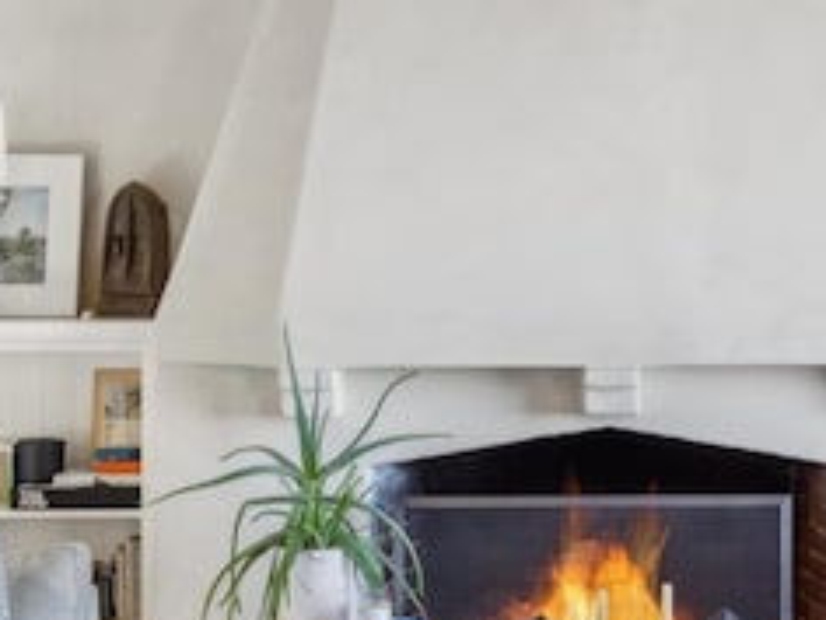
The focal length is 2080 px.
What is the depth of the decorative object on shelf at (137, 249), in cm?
552.3
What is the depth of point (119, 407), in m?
5.50
